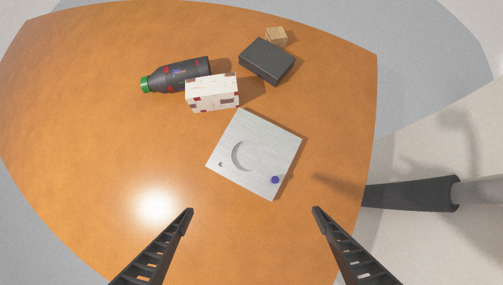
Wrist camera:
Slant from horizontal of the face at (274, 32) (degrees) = 0°
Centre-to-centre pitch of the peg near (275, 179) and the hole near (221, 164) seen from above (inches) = 3 inches
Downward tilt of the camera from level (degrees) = 77°
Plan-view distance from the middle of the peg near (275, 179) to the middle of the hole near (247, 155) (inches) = 2 inches
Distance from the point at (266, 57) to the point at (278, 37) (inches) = 2 inches
